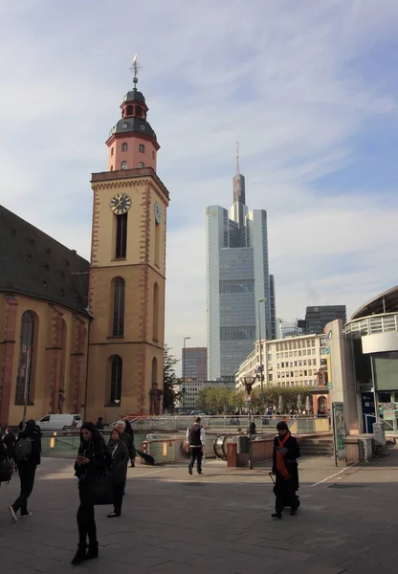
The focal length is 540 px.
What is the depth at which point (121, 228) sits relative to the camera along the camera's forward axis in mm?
47875

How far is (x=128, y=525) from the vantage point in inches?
353

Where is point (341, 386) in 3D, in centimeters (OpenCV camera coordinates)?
(743, 523, 2841)

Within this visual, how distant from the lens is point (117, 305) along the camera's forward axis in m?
46.6

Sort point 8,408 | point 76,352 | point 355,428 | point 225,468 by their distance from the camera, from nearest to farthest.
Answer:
point 225,468, point 355,428, point 8,408, point 76,352

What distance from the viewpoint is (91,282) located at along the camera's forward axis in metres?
46.8

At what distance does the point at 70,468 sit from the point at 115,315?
91.8 feet

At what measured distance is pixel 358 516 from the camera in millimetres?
9297

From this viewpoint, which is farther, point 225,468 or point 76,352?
point 76,352

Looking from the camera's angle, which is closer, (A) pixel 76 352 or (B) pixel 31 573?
(B) pixel 31 573

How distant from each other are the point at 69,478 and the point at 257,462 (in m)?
6.51

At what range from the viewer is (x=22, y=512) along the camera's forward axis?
9.70 meters

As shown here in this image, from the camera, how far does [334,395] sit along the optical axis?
29672mm

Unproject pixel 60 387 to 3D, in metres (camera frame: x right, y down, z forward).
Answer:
(-10.38, 7.58, 40.78)

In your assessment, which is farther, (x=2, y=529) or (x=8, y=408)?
(x=8, y=408)

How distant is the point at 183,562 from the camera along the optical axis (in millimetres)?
6633

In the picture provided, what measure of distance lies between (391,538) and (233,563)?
2584 millimetres

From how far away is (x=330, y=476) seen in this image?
1495 cm

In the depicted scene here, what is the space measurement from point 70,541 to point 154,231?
42.2 metres

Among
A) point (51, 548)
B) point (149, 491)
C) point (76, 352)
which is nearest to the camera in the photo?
point (51, 548)

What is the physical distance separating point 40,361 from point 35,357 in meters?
0.53

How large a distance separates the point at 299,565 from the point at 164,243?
4621 centimetres

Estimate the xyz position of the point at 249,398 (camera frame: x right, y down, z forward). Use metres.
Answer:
(1.83, 4.06, 19.80)
